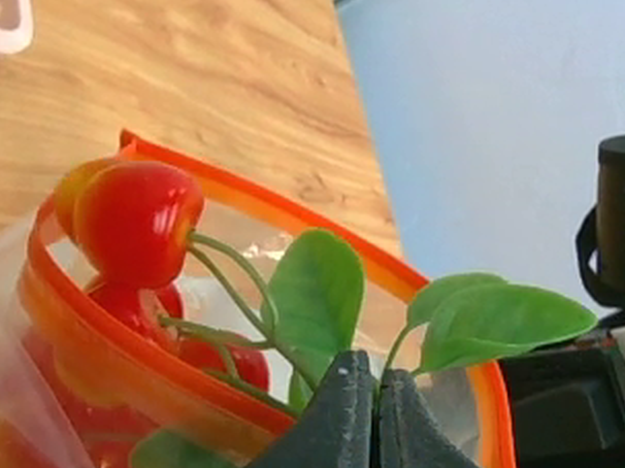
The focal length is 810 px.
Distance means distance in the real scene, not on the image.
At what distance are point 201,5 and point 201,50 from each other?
0.05m

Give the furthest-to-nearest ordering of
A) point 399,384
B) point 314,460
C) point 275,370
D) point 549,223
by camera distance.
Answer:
point 549,223, point 275,370, point 399,384, point 314,460

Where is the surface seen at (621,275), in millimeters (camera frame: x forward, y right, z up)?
(326, 129, -17)

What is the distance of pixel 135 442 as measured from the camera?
14.6 centimetres

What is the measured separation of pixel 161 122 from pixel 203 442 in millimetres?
414

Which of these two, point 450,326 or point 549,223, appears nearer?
point 450,326

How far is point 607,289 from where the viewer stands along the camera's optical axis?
1.102 ft

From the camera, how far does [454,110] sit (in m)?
0.87

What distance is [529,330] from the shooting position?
0.14 metres

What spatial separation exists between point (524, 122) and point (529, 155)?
0.04 metres

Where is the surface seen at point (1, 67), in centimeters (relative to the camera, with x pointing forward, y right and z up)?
(42.8, -15.8, 8.4)

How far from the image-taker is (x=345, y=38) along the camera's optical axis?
37.18 inches

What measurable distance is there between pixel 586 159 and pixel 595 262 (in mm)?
469

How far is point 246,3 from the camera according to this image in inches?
27.59

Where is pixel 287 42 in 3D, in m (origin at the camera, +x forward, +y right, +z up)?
(0.750, -0.021, 0.174)

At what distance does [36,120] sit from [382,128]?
0.53 m

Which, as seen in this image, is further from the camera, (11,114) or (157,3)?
(157,3)

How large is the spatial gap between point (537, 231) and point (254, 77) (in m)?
0.34

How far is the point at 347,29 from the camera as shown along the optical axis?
94.4cm

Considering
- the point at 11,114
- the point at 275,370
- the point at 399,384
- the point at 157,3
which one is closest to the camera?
the point at 399,384

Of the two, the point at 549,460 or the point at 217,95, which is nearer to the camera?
the point at 549,460

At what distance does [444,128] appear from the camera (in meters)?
0.87

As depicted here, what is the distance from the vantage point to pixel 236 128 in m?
0.61
